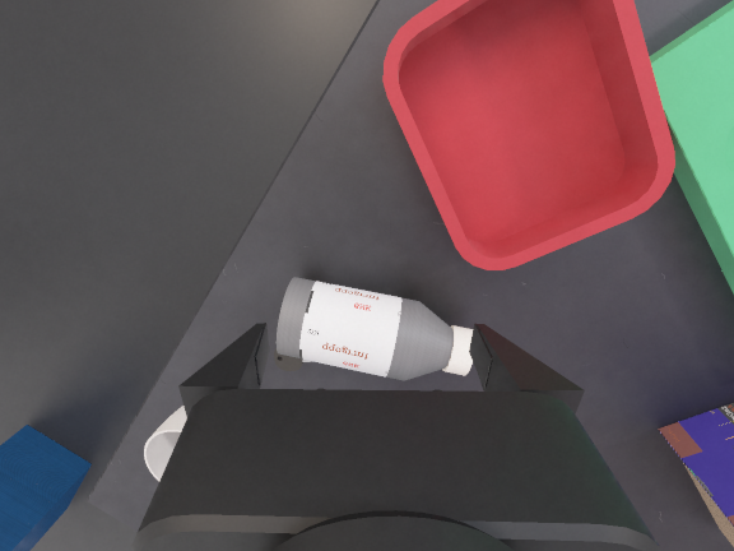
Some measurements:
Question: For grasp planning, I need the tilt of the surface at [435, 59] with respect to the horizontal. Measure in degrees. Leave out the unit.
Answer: 0

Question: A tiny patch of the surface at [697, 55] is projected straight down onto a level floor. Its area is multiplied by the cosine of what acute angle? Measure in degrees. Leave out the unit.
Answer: 0

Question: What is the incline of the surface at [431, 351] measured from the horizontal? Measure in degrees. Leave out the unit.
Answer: 33

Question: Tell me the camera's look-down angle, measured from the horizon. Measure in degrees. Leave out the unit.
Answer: 70

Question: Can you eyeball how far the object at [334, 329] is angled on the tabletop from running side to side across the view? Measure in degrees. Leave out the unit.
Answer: 10

